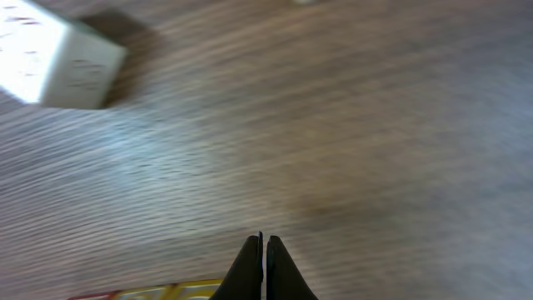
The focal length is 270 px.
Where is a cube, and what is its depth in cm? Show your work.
Pixel: (60, 61)
Edges: (30, 102), (66, 19)
Span in pixels = sqrt((66 - 30)^2 + (102 - 19)^2) = 90 px
Actual span ≈ 3.1 cm
Distance from the camera = focal length * actual span / span in pixels = 270 * 3.1 / 90 = 9.3 cm
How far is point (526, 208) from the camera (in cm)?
10.2
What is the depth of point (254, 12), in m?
0.109
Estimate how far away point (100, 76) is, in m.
0.111
